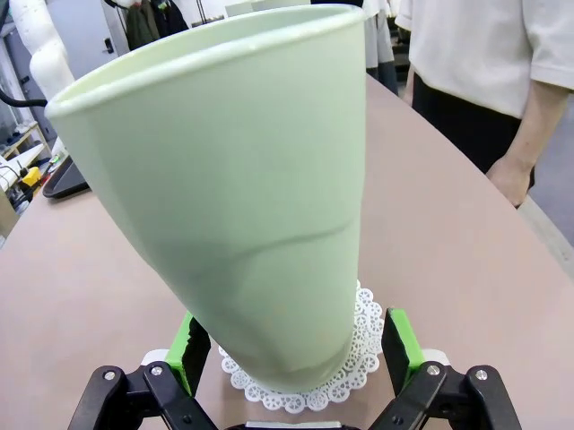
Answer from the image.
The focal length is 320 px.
Input: Distance of the spot at [517, 308] from the lens? Tell me briefly.
Output: Roughly 155 mm from the viewpoint.
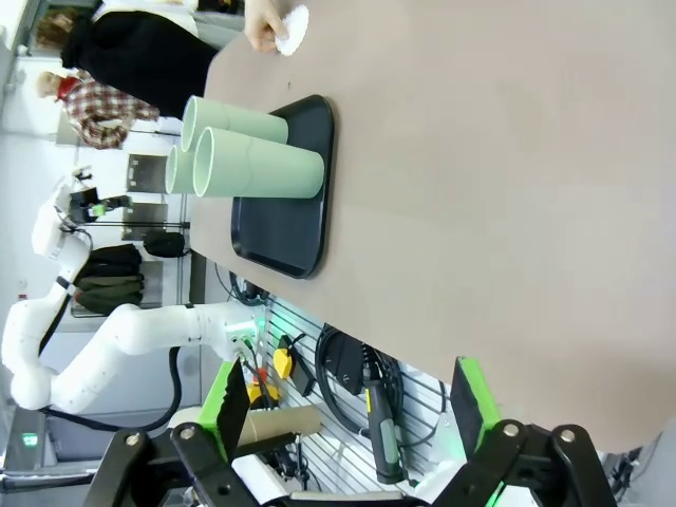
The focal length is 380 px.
Input: Distance of the white coaster at [293, 29] from the lens? Tell me briefly.
Output: Roughly 595 mm from the viewpoint.
